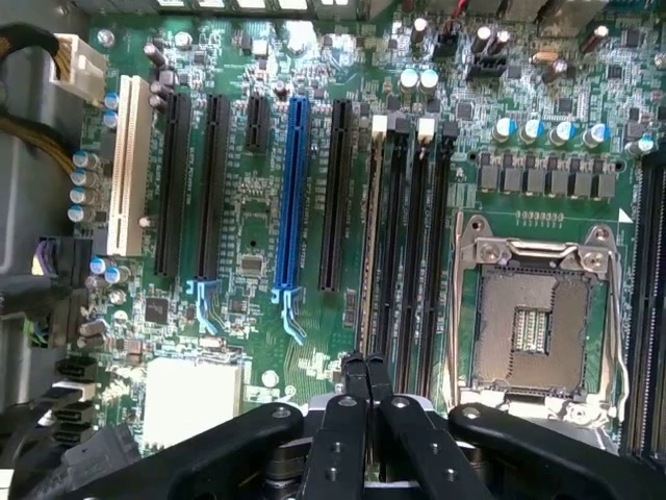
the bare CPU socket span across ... 4.8 cm
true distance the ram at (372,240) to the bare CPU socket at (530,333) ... 8.5 cm
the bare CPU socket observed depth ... 18.8 cm
